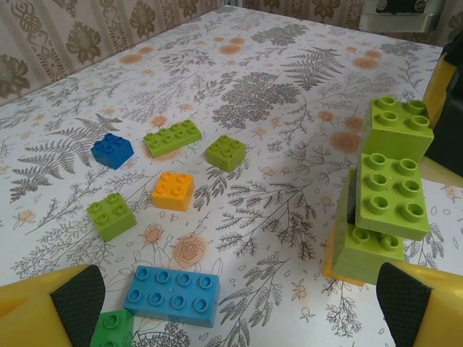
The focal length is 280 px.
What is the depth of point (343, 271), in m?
0.180
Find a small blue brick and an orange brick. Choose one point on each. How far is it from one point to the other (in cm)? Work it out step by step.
Small blue brick: at (163, 294), depth: about 19.9 cm
Orange brick: at (172, 193), depth: about 26.2 cm
Gap in the image plane: about 6.8 cm
Depth gap = 26.2 - 19.9 = 6.3 cm
Straight-line distance = sqrt(gap in the image plane^2 + depth gap^2) = sqrt(6.8^2 + 6.3^2) = 9.3 cm
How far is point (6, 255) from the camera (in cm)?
24.6
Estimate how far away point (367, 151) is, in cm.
16.6
